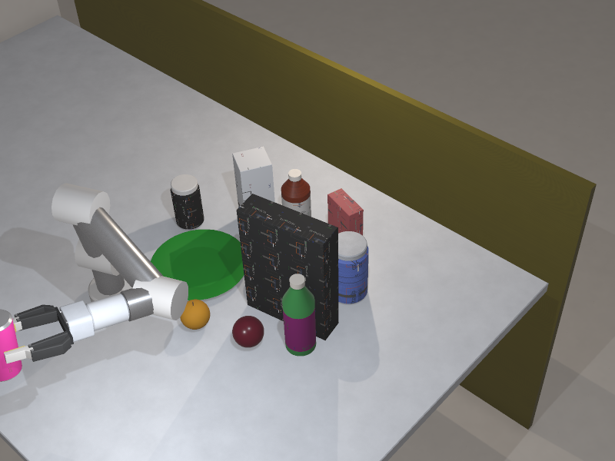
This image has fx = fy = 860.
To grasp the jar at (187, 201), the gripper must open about 0.06 meters.
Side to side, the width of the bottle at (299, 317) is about 0.06 meters.
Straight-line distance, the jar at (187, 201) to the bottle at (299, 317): 0.47 meters.
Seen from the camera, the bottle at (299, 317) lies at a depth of 1.71 meters.
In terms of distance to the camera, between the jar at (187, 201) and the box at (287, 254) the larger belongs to the jar.
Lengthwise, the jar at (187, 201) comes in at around 0.13 meters.
